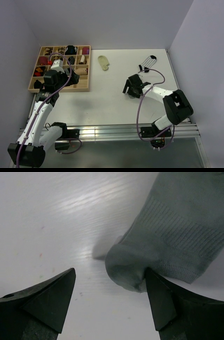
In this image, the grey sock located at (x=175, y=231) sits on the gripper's right.
